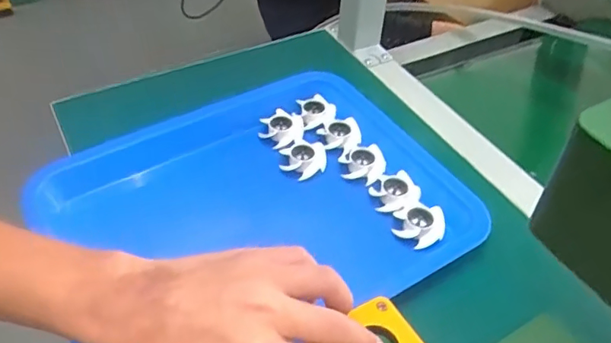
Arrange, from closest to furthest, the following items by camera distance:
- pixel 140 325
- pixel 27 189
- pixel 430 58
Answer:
pixel 140 325
pixel 27 189
pixel 430 58

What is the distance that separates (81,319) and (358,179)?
11.24 inches

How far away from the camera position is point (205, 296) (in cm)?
29.3

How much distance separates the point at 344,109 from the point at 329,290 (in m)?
0.303

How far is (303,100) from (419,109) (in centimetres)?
15.4

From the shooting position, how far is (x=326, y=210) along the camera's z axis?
50.9 cm

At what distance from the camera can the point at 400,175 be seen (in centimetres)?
49.2

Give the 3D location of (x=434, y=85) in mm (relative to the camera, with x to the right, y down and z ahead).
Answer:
(182, -121, 752)

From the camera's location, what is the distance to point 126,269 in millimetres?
308

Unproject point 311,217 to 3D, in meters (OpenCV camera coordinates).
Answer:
(0.006, 0.045, 0.514)

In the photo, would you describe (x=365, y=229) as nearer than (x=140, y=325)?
No

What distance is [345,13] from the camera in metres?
0.665

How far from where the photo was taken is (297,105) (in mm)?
570

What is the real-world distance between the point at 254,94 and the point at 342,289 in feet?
0.968

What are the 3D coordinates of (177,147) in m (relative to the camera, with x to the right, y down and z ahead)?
(-0.124, -0.023, 0.517)

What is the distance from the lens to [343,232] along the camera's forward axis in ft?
1.628

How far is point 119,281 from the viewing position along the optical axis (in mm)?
304

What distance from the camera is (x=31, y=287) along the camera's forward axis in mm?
295

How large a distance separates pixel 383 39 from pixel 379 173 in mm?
279

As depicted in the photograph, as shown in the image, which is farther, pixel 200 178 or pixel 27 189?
pixel 200 178

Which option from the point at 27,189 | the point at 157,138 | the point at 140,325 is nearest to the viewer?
the point at 140,325
